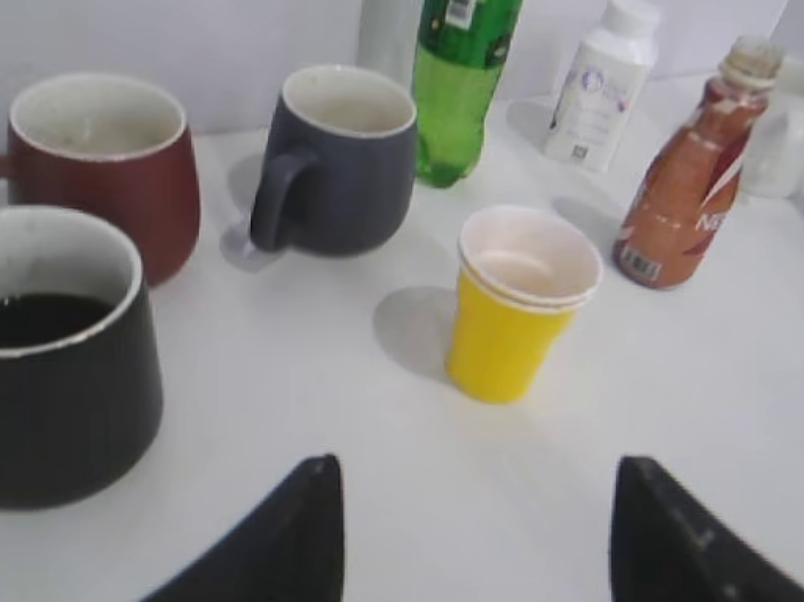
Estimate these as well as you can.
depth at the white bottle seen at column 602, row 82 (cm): 56
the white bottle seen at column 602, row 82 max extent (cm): 12
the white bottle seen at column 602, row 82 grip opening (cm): 5
